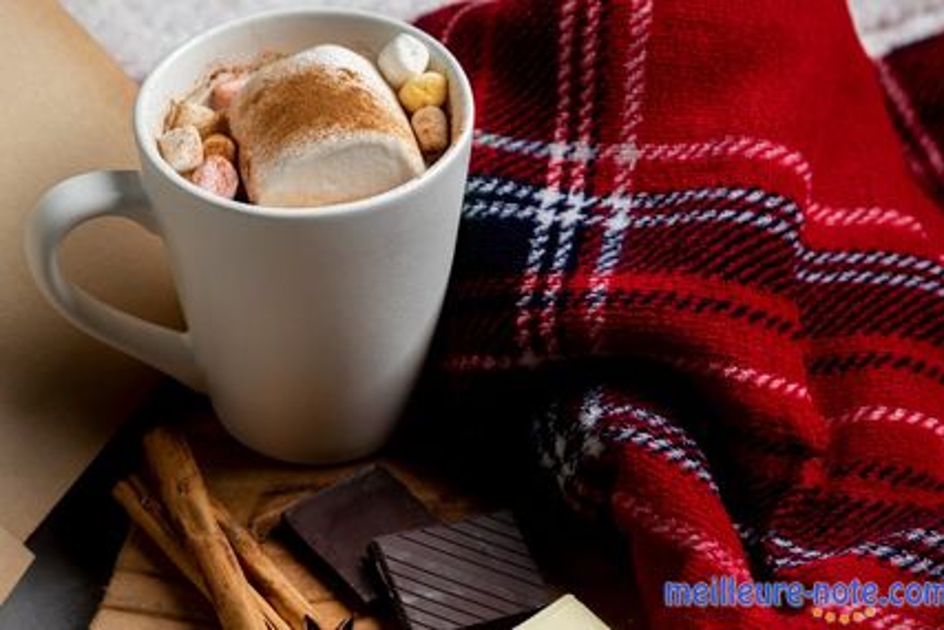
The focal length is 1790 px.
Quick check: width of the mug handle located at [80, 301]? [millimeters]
34 millimeters
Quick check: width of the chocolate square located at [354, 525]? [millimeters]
33 millimeters
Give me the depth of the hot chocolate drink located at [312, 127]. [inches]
17.8 inches
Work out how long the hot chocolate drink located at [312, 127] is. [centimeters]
7.5 centimeters
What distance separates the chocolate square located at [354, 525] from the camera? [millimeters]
499 millimeters
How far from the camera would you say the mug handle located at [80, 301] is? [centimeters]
50.2 centimeters
